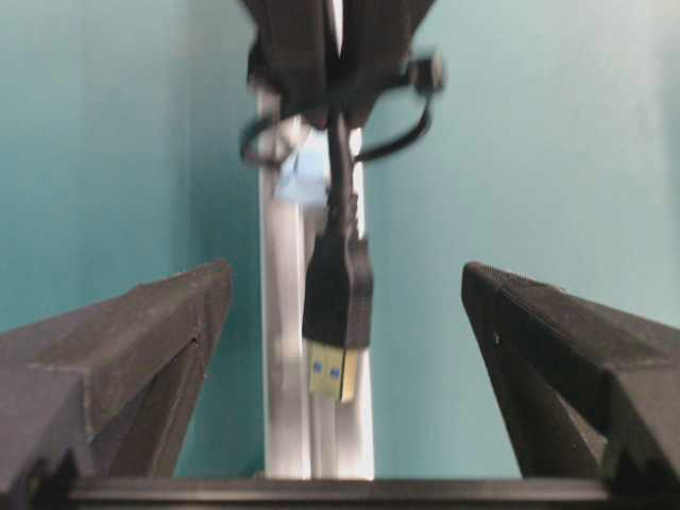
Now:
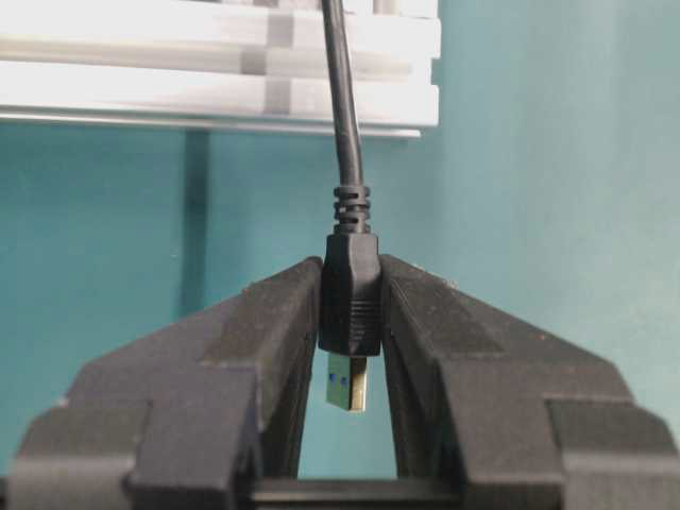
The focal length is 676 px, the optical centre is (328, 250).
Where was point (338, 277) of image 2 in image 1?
moved
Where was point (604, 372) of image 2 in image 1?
out of view
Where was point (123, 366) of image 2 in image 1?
out of view
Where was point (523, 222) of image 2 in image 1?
out of view
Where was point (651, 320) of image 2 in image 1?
out of view
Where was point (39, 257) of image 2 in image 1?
out of view
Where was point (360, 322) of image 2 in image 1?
moved
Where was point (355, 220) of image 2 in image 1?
moved
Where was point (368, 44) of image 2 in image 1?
out of view
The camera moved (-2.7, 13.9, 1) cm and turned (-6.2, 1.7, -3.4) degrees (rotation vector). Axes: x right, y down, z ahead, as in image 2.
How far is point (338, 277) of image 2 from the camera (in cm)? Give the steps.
Same point in image 1: it moved, so can't triangulate
Estimated depth: about 15.4 cm
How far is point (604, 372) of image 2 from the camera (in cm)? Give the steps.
Same point in image 1: out of view, so can't triangulate
Estimated depth: about 7.7 cm
